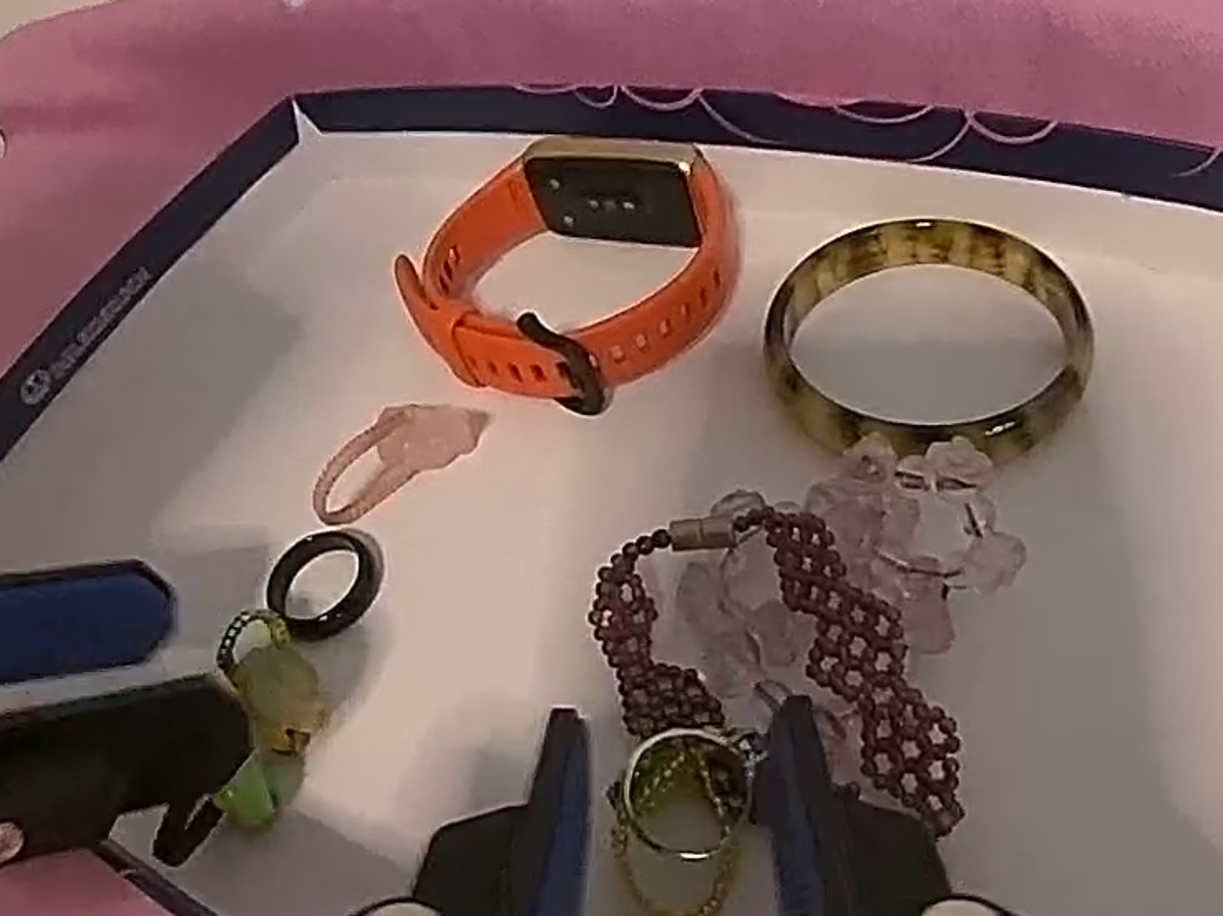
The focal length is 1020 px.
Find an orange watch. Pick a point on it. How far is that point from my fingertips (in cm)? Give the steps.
Where the fingertips would meet: pixel (682, 767), depth ≈ 12.9 cm
Orange watch: pixel (579, 190), depth ≈ 21.8 cm
Ahead = object depth − fingertip depth = 21.8 − 12.9 = 8.9 cm
Right of the fingertips ≈ -2.2 cm
Down from the fingertips ≈ -10.2 cm
Distance = √(ahead² + right² + down²) = √(8.9² + (-2.2)² + (-10.2)²) = 13.7 cm
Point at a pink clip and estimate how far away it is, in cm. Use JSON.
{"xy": [414, 437], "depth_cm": 18.9}
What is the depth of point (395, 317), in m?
0.225
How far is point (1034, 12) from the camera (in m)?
0.219
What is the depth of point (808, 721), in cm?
11.6
